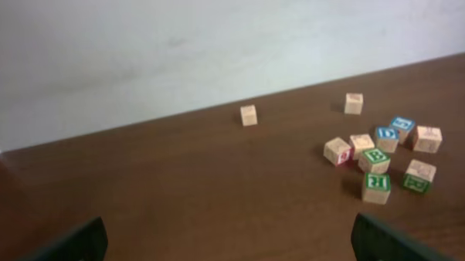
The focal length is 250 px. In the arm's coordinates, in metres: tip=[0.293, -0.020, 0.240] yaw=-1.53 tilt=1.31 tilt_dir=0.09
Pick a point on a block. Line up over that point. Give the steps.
Block: pixel (421, 171)
Where the gripper would land: below the picture
Error right in the picture ≈ 0.233 m
Error up in the picture ≈ 0.186 m
Picture right, in the arm's axes = (cos(yaw), sin(yaw)) = (cos(-1.53), sin(-1.53)) = (0.041, -0.999)
Picture up, in the arm's axes = (-sin(yaw), cos(yaw)) = (0.999, 0.041)
Move = error right × picture right + error up × picture up = 0.233 × (0.041, -0.999) + 0.186 × (0.999, 0.041) = (0.195, -0.225) m
Goal = tip + move = (0.293, -0.020) + (0.195, -0.225) = (0.488, -0.245) m
Length of the move = √(0.195² + (-0.225)²) = 0.298 m
Already lined up (within 0.02 m)? 0.298 ≥ 0.02, so no
